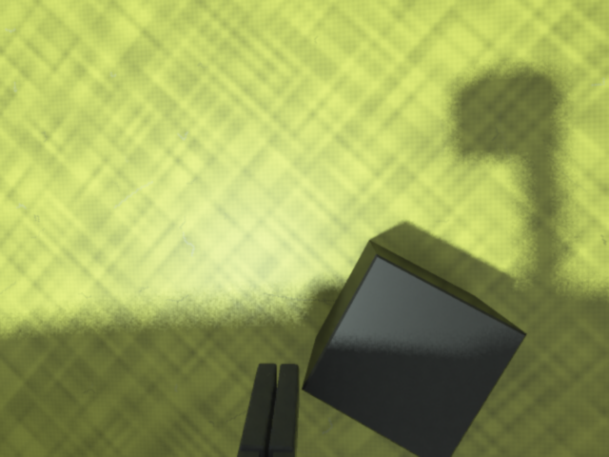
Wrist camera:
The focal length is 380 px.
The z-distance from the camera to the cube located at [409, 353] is 12 cm.
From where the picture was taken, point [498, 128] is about 16 cm away.
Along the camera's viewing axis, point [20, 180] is 19 cm out.
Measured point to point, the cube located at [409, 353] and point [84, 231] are 16 cm apart.
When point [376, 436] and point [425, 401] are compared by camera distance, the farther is point [376, 436].
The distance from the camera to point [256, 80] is 17 cm.
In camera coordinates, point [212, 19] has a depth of 17 cm.
